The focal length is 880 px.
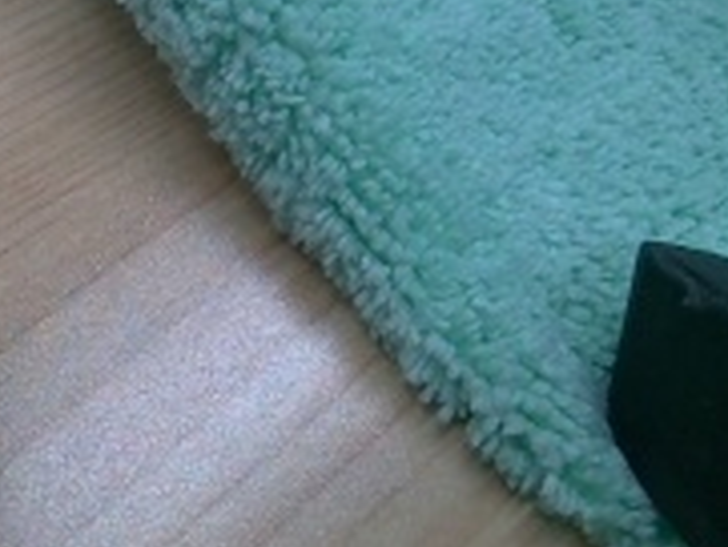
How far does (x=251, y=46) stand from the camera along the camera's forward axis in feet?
0.32

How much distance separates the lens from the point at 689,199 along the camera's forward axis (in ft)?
0.35

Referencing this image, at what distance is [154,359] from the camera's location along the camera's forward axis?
103 millimetres

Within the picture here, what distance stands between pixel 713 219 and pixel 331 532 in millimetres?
56

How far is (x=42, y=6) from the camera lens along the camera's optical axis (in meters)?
0.12

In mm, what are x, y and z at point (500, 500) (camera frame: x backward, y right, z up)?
(-99, 15, -25)

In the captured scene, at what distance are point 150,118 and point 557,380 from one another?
64mm

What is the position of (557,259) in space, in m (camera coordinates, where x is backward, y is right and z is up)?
(-0.099, 0.020, 0.001)

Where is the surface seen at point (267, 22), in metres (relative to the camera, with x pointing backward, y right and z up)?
(-0.099, -0.011, 0.028)

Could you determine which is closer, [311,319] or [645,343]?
[645,343]

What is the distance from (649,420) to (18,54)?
3.71 inches

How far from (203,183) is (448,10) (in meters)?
0.04

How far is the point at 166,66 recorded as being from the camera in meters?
0.12

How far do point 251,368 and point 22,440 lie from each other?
2.8cm

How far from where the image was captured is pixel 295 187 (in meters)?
0.10

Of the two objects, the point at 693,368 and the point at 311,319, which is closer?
the point at 693,368

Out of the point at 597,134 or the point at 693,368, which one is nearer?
the point at 693,368

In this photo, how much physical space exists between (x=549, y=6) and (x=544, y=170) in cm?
2.5

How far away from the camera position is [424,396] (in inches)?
3.99

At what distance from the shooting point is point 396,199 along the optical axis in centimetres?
9.7

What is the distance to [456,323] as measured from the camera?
0.09 metres
